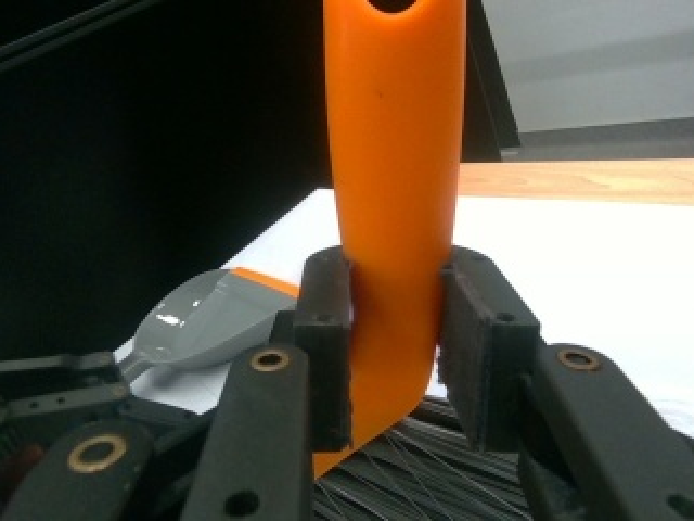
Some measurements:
Between the spot at pixel <584, 380> and the spot at pixel <610, 66>, the more distant from the lens is the spot at pixel <610, 66>.
distance from the spot at pixel <133, 46> to the spot at pixel <194, 441> is roughly 91.9 centimetres
The image puts the spot at pixel <133, 46> at a depth of 81.9 centimetres.
Looking through the camera, the spot at pixel <330, 489> is about 26.9 centimetres away.
The spot at pixel <597, 57> is more remote from the camera than the spot at pixel <194, 441> by 143.4 centimetres.
From where the picture was taken, the spot at pixel <289, 305> is about 45.5 centimetres away.
